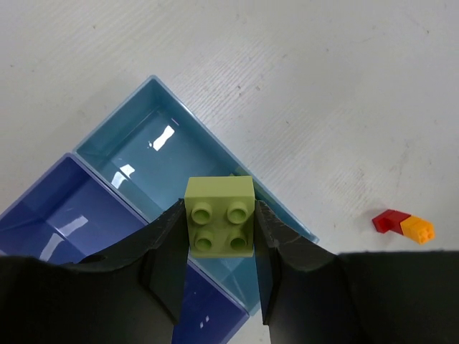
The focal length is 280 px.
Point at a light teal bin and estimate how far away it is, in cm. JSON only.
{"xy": [140, 147], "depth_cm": 25.1}
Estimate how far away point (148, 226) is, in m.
0.10
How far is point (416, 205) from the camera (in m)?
0.31
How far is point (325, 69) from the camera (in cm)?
28.5
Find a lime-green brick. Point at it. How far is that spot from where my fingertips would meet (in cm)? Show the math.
Where the fingertips would meet: pixel (220, 206), depth ~ 14.9 cm
Lime-green brick: pixel (219, 216), depth ~ 13.0 cm
Ahead = object depth - fingertip depth = 13.0 - 14.9 = -1.9 cm
Right of the fingertips ~ 0.0 cm
Down from the fingertips ~ 0.3 cm
Total distance = sqrt(ahead**2 + right**2 + down**2) = sqrt((-1.9)**2 + 0.0**2 + 0.3**2) = 1.9 cm
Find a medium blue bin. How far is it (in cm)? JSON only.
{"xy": [61, 215], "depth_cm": 24.1}
